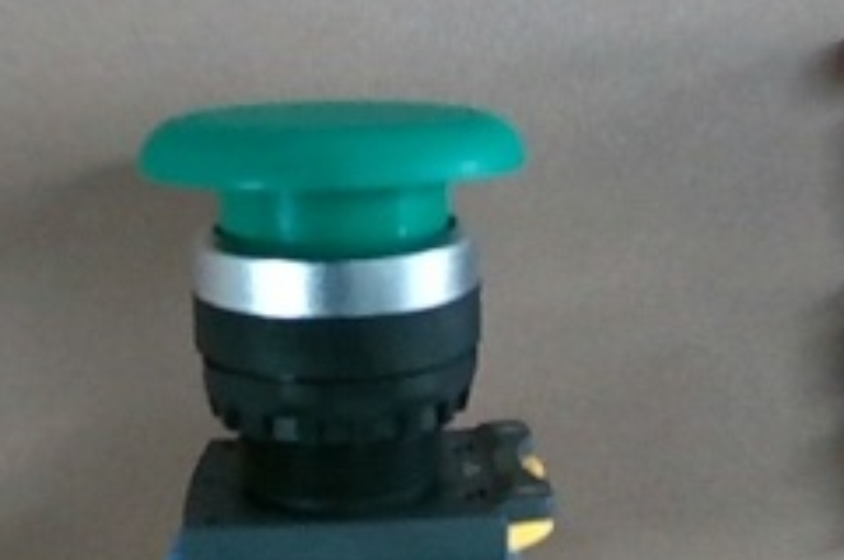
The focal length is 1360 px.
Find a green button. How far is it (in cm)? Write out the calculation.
Position in the image: (320, 180)
Endpoints: (155, 180), (464, 180)
Span in the image = 464 - 155 = 309 px
Physical span: about 3.0 cm
Distance from the camera = focal length * physical span / span in the image = 1360 * 3.0 / 309 = 13.2 cm
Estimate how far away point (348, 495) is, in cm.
13.2
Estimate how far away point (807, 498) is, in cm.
20.8
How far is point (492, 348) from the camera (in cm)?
20.3
